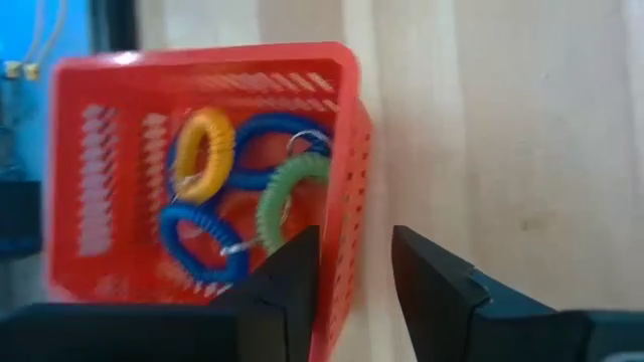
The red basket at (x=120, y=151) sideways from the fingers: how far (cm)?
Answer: left: 12.0
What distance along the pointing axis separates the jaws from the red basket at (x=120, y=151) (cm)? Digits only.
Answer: 7.1
